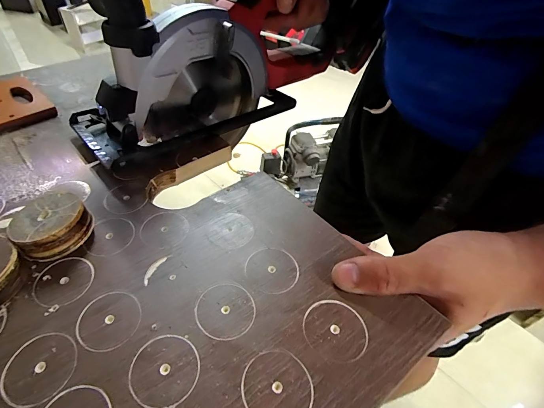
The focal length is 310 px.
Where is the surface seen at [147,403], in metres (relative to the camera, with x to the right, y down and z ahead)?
(-0.060, 0.095, 0.141)

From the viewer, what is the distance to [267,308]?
182mm

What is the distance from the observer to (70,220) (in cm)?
18.5

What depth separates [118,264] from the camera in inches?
7.61

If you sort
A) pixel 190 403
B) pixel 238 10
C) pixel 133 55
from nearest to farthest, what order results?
pixel 190 403
pixel 133 55
pixel 238 10

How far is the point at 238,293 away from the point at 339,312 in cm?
6.0

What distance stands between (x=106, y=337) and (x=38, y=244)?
2.87 inches

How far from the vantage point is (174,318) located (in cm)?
17.2

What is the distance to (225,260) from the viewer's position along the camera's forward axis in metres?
0.20

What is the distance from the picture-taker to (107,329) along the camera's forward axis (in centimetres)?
16.3

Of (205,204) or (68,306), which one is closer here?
(68,306)

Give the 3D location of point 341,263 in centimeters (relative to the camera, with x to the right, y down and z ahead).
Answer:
(4.2, 3.7, 19.8)

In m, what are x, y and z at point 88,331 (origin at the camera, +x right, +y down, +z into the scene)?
(-0.102, 0.071, 0.162)

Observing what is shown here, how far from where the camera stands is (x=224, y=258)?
0.673ft

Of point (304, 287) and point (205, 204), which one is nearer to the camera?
point (304, 287)

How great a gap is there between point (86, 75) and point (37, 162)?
0.21m

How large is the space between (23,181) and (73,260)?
4.26 inches

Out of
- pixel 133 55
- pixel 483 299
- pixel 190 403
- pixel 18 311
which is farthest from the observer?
pixel 133 55

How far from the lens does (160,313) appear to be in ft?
0.57

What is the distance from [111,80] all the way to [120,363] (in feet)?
0.71

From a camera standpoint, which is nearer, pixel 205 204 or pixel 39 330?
pixel 39 330

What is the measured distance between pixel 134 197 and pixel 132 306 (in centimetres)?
9.7

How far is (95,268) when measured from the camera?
18.9cm
